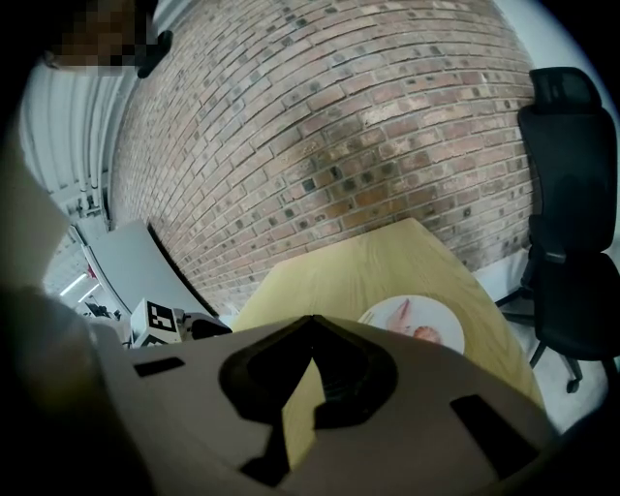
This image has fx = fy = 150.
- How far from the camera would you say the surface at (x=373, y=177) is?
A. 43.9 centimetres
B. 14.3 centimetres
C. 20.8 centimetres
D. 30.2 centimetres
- A. 43.9 centimetres
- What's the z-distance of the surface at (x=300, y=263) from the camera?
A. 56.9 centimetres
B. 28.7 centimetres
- A. 56.9 centimetres
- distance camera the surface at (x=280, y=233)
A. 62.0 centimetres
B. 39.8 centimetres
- A. 62.0 centimetres
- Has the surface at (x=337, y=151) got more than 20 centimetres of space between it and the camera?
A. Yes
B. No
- A. Yes
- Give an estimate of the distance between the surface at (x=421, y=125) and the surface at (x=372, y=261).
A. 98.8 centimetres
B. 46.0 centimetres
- B. 46.0 centimetres
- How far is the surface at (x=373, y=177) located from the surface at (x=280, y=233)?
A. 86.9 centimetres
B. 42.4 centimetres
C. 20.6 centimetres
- B. 42.4 centimetres
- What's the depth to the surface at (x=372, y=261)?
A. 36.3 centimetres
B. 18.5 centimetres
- A. 36.3 centimetres
